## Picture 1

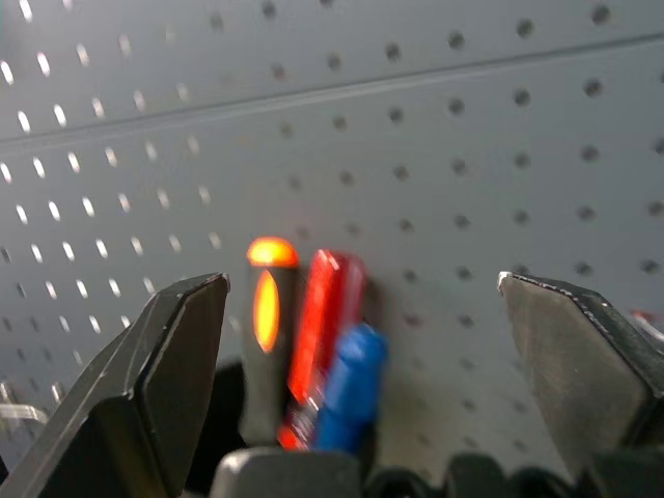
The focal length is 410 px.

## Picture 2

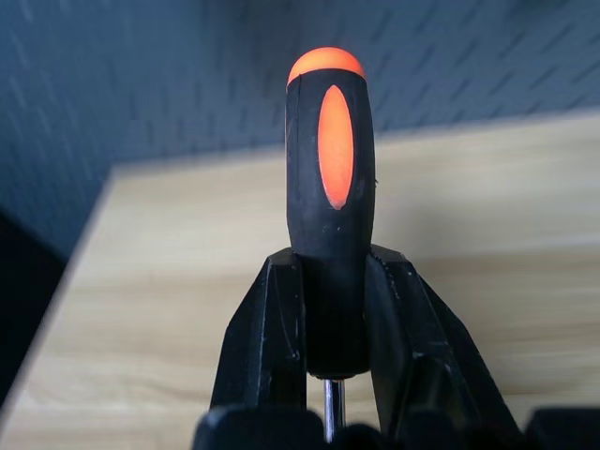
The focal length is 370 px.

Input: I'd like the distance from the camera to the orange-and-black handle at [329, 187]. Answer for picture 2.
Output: about 8.7 cm
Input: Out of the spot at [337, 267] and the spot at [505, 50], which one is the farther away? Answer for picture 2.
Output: the spot at [505, 50]
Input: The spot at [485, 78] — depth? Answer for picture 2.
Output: about 23.0 cm
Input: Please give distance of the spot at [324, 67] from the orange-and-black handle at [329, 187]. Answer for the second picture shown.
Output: about 3.0 cm
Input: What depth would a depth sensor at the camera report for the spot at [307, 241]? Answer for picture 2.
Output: about 8.9 cm
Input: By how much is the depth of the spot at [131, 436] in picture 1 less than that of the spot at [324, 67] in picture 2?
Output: 2.8 cm
